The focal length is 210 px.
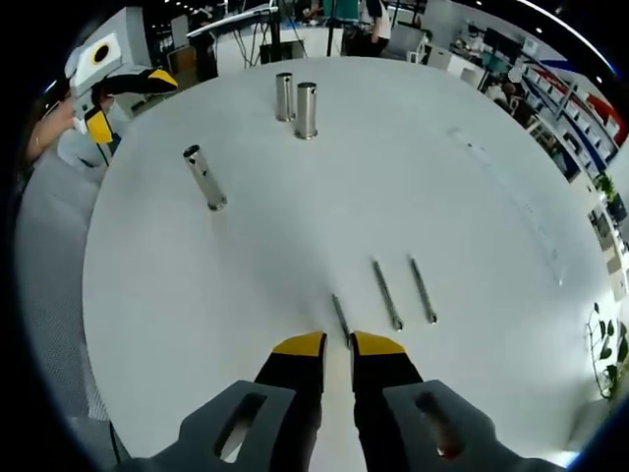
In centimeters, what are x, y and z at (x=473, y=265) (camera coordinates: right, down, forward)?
(13.1, 2.4, 15.3)

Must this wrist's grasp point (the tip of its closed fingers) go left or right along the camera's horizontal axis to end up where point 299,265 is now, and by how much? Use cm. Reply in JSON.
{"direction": "left", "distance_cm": 2.4}

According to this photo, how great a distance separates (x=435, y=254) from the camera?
0.156 metres

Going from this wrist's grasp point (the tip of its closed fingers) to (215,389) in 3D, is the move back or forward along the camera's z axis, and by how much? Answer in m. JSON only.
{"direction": "back", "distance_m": 0.028}

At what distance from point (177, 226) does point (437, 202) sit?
0.814 feet

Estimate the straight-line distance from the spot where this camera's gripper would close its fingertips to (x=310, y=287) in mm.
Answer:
36

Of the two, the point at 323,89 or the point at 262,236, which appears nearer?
the point at 262,236

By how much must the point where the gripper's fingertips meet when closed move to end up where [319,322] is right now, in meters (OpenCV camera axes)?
(-0.009, -0.008, 0.002)

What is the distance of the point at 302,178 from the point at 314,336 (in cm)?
13.6

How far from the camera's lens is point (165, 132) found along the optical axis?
0.749ft

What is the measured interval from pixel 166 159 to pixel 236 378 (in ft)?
0.859

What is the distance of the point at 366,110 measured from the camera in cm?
25.8

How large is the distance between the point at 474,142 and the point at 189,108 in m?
0.511

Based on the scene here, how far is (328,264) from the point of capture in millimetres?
147

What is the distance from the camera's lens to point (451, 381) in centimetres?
10.8

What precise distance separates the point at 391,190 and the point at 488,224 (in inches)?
4.74

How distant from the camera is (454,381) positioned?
0.108m

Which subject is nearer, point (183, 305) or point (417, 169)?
point (183, 305)

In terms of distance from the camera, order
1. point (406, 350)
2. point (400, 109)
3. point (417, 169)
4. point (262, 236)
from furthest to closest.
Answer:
1. point (400, 109)
2. point (417, 169)
3. point (262, 236)
4. point (406, 350)

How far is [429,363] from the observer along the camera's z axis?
0.116m

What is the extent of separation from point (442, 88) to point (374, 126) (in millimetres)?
401

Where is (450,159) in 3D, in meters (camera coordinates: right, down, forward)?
(0.158, -0.103, 0.221)

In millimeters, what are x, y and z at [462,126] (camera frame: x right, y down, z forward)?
(249, -209, 282)

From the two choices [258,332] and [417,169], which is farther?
[417,169]

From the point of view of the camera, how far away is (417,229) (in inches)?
6.54

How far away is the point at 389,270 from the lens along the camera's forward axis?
0.147m

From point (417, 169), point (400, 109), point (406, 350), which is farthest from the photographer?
point (400, 109)
